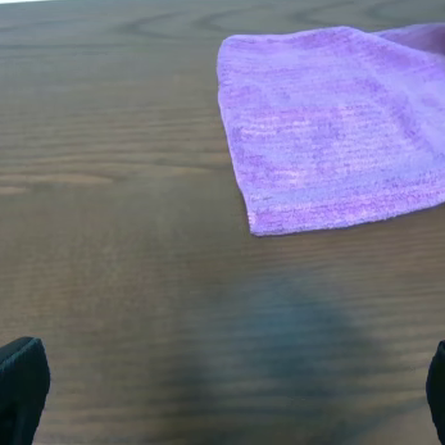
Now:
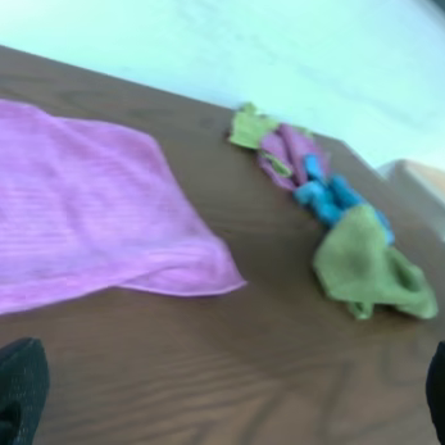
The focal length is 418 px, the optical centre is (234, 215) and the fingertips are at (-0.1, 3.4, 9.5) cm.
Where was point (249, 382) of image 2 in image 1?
out of view
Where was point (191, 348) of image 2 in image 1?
out of view
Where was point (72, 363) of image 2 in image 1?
[438, 272]
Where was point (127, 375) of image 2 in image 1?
out of view
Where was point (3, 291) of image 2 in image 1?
[361, 201]
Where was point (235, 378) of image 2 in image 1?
out of view
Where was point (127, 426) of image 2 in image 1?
out of view
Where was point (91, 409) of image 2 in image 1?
out of view
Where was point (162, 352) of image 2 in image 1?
out of view
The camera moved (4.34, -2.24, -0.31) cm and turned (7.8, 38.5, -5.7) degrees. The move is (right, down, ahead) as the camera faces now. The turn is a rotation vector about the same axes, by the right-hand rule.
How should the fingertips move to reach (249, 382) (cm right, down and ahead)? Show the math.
Same point in image 1: out of view, so can't triangulate
Estimated depth ≈ 34.0 cm
Right of the camera = (x - centre x) * depth / focal length = (249 - 234) * 34.0 / 418 = 1.2 cm
Down from the camera = (y - centre y) * depth / focal length = (382 - 215) * 34.0 / 418 = 13.6 cm
Offset = (right, down, depth) - fingertips = (1.2, 13.6, 34.0) - (-0.1, 3.4, 9.5) = (1.3, 10.2, 24.5) cm
Between the fingers? no
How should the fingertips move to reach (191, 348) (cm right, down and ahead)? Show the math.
Same point in image 1: out of view, so can't triangulate
Estimated depth ≈ 33.6 cm
Right of the camera = (x - centre x) * depth / focal length = (191 - 234) * 33.6 / 418 = -3.5 cm
Down from the camera = (y - centre y) * depth / focal length = (348 - 215) * 33.6 / 418 = 10.7 cm
Offset = (right, down, depth) - fingertips = (-3.5, 10.7, 33.6) - (-0.1, 3.4, 9.5) = (-3.4, 7.3, 24.1) cm
Between the fingers? no
